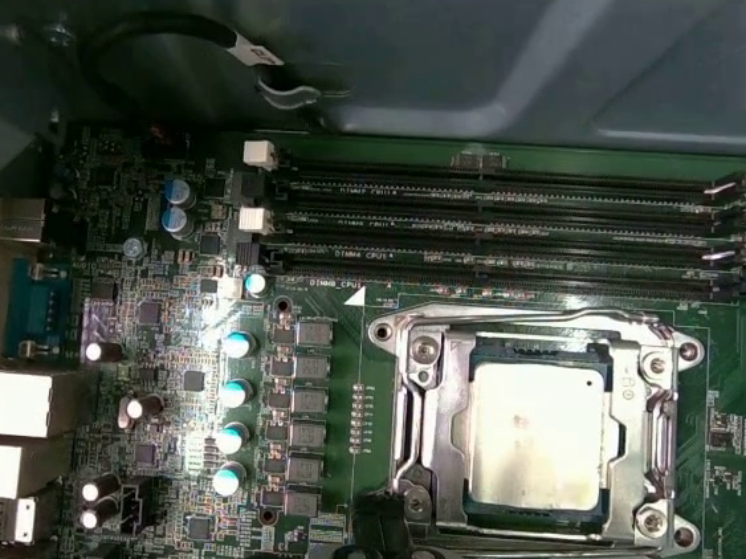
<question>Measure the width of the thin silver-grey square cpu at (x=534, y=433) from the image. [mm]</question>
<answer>My estimate is 38 mm.</answer>
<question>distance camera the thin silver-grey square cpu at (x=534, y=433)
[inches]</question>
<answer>Depth: 6.0 in.</answer>
